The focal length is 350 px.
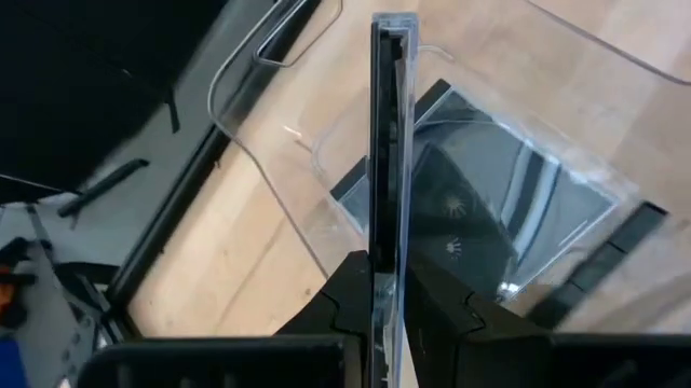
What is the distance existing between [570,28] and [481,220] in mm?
149

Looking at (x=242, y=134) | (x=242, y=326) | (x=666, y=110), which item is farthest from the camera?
(x=242, y=134)

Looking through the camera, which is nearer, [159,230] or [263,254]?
[263,254]

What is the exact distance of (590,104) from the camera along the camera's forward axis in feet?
0.733

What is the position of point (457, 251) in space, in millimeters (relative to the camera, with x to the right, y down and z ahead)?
(74, 37, 236)

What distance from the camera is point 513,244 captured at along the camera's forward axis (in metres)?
0.222

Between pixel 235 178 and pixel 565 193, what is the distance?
291 millimetres

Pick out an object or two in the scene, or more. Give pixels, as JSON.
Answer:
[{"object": "thin dark clear-fronted jewel case", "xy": [389, 162]}]

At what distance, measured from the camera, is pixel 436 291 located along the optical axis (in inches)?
2.96

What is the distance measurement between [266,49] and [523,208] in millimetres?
302

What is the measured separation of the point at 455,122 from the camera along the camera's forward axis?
26.3 centimetres

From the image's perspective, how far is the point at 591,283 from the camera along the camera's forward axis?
0.198m

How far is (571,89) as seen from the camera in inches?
9.09

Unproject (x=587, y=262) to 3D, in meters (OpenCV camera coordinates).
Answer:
(0.140, 0.038, 0.202)

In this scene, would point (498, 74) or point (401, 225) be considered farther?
point (498, 74)

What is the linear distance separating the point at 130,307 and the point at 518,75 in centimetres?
44.3

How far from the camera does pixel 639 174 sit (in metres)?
0.201

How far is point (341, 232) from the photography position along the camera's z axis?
0.935 ft
